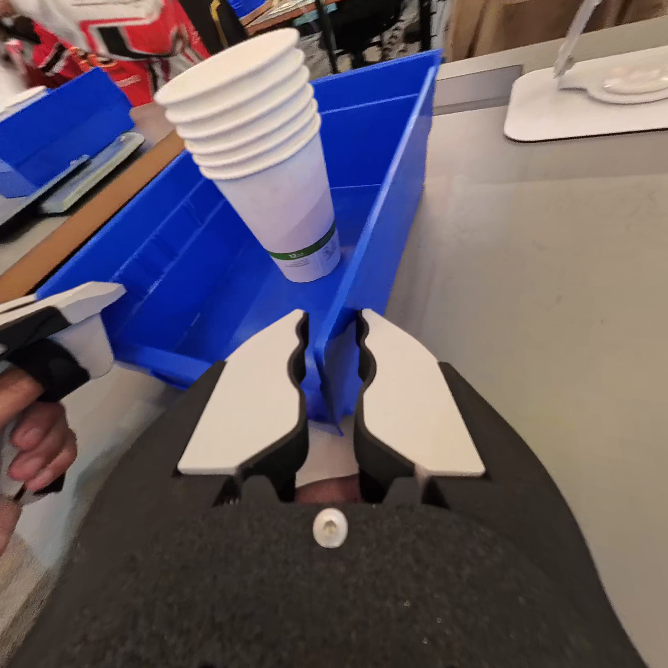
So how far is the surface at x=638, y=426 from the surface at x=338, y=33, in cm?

about 277.1 centimeters

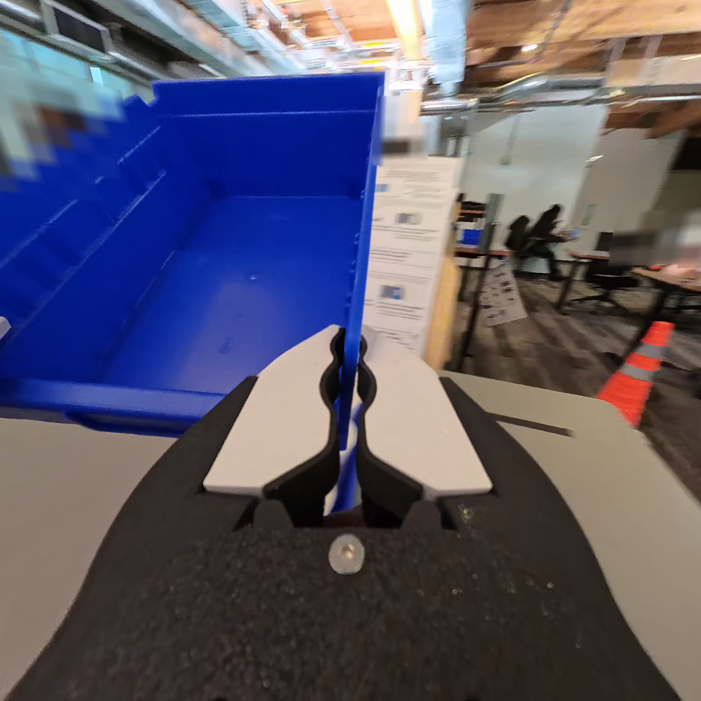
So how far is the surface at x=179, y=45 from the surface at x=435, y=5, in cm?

about 320.5 centimeters

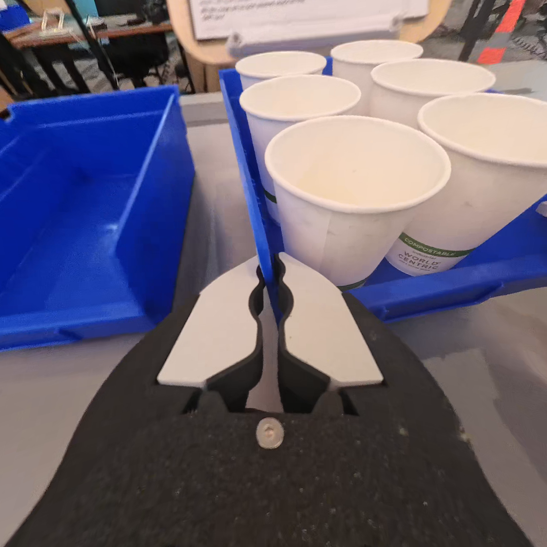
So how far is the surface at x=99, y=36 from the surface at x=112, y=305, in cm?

about 247.8 centimeters

